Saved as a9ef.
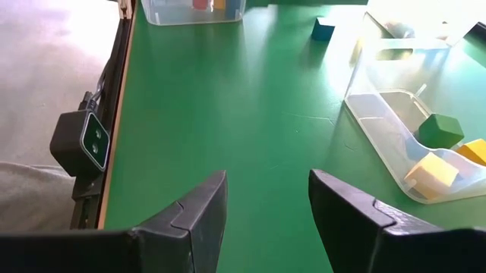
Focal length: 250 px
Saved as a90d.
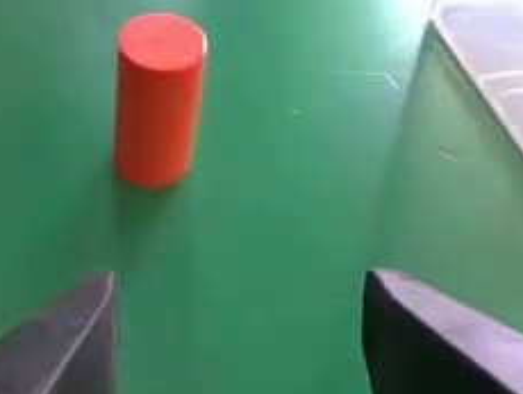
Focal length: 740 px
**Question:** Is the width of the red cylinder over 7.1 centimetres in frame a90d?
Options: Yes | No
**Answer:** No

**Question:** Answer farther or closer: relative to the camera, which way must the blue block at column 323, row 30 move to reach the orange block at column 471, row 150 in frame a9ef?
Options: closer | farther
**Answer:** closer

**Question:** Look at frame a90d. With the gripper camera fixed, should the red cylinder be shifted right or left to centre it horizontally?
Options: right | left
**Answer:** right

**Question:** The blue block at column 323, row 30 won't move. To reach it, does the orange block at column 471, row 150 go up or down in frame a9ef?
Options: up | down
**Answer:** up

